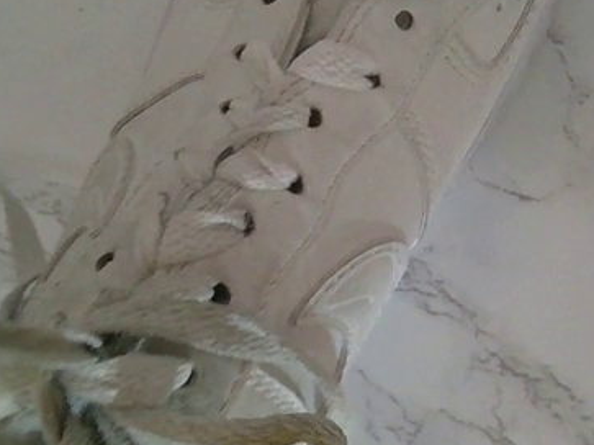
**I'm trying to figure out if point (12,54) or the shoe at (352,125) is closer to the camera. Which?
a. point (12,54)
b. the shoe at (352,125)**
b

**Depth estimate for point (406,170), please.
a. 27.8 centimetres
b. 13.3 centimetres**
b

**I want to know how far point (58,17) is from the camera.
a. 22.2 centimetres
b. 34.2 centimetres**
a

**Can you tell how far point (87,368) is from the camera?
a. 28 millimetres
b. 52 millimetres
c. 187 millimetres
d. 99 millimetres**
d

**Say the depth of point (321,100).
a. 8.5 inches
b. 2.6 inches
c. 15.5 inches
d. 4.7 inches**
d

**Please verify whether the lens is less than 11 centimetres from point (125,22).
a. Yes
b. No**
b

